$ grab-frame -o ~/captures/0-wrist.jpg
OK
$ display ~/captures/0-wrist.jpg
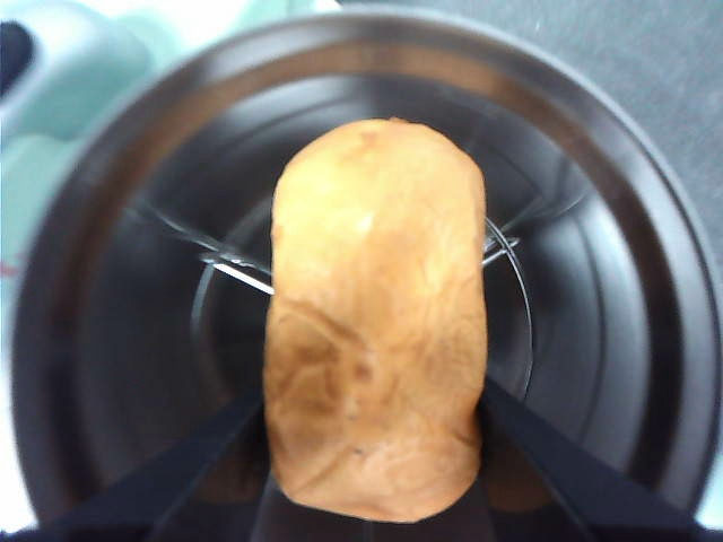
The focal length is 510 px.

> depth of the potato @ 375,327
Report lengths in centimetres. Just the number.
9.4
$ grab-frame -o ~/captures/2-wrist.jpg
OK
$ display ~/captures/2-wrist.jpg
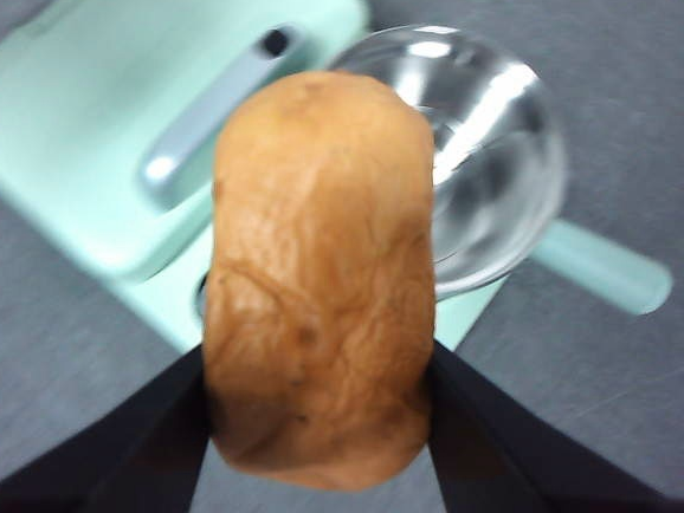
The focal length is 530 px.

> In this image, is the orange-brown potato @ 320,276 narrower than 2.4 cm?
no
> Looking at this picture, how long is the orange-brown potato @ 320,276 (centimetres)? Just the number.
8.3
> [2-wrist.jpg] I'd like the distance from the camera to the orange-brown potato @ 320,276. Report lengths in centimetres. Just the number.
9.5
